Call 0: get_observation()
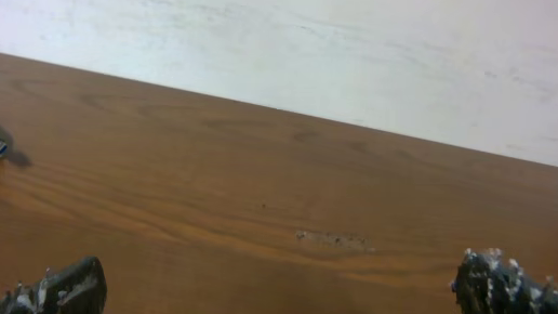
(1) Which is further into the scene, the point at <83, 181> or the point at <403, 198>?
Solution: the point at <403, 198>
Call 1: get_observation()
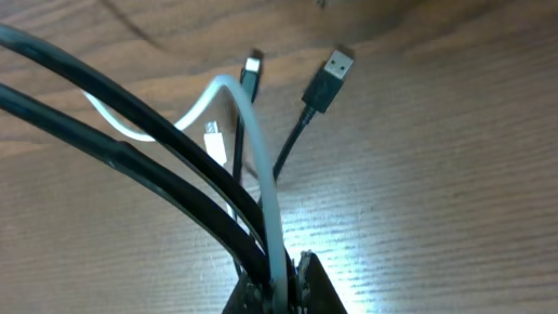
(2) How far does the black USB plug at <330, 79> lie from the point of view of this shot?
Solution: approximately 20.0 cm
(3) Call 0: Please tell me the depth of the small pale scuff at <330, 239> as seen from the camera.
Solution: approximately 35.9 cm
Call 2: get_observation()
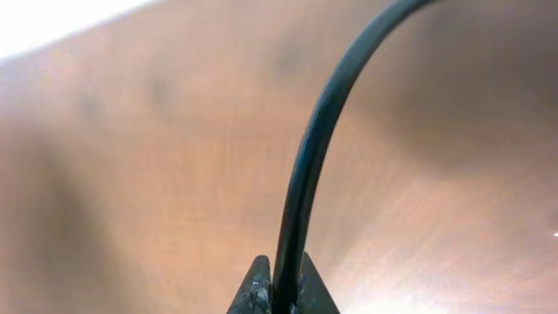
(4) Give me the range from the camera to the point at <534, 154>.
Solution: approximately 15.2 cm
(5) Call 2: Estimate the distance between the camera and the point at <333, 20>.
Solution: approximately 19.3 cm
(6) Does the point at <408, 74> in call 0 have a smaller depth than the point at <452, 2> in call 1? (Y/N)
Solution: N
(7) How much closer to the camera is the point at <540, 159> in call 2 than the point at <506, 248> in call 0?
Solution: 24.8 cm
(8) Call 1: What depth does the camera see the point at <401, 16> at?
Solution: approximately 19.0 cm
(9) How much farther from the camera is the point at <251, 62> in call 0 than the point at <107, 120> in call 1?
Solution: 35.7 cm
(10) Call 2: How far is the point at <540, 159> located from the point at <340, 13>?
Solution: approximately 11.9 cm
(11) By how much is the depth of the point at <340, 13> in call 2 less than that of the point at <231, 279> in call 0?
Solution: 10.4 cm
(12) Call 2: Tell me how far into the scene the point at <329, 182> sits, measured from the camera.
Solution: approximately 18.7 cm
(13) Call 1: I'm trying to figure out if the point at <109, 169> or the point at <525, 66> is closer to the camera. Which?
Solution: the point at <525, 66>
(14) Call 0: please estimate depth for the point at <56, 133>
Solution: approximately 43.8 cm
